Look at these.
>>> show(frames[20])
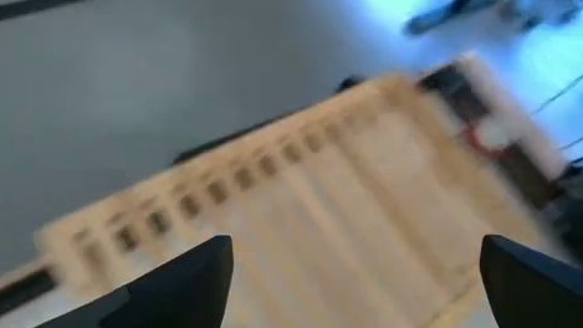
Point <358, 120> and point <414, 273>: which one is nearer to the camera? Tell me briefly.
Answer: Point <414, 273> is closest.
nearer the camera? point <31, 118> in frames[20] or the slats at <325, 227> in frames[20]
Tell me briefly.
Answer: The slats at <325, 227> in frames[20] sits closer.
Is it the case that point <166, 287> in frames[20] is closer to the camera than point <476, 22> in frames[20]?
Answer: yes
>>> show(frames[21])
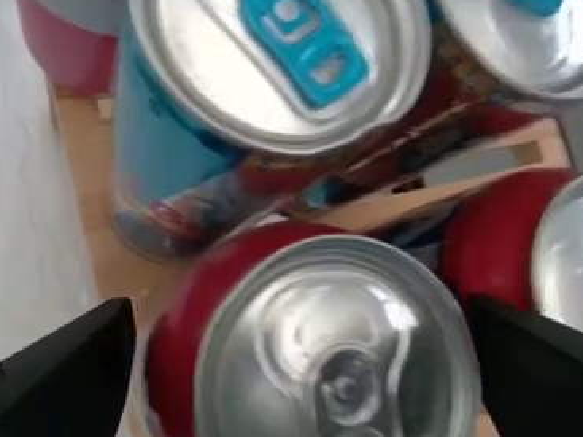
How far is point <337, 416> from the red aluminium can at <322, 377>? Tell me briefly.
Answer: Somewhere around 0.7 cm.
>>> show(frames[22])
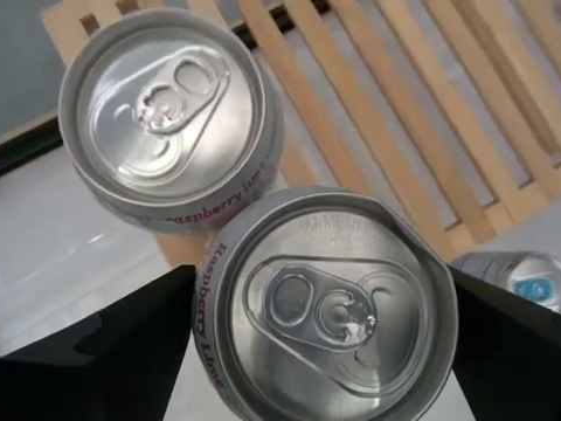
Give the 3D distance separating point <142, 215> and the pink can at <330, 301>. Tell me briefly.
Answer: ~5.7 cm
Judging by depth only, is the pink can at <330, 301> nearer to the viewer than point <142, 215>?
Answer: yes
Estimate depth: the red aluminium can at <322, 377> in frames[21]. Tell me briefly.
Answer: Looks like 8.6 cm.
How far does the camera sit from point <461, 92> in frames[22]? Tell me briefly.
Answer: Approximately 24.1 cm.
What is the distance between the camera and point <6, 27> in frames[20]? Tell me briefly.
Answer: The camera is 145.0 cm from point <6, 27> in frames[20].
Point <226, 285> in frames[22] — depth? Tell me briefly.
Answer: The camera is 8.3 cm from point <226, 285> in frames[22].
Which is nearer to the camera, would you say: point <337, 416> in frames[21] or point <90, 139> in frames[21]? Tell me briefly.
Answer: Should be point <337, 416> in frames[21].
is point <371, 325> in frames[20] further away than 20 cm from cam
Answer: yes
